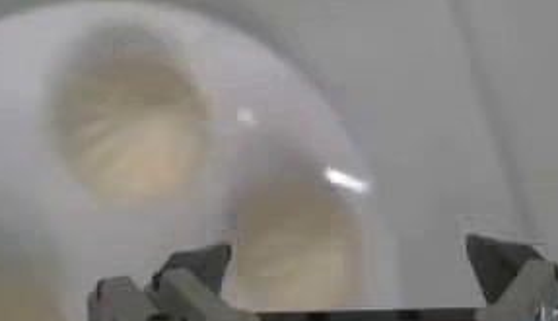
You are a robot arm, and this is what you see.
camera proximity the point at 302,86 vs the point at 65,127 = the point at 65,127
camera range to the point at 436,265 = 48.7 cm
sensor-to-point at 242,131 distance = 40.7 cm
depth to the point at 234,146 = 40.4 cm
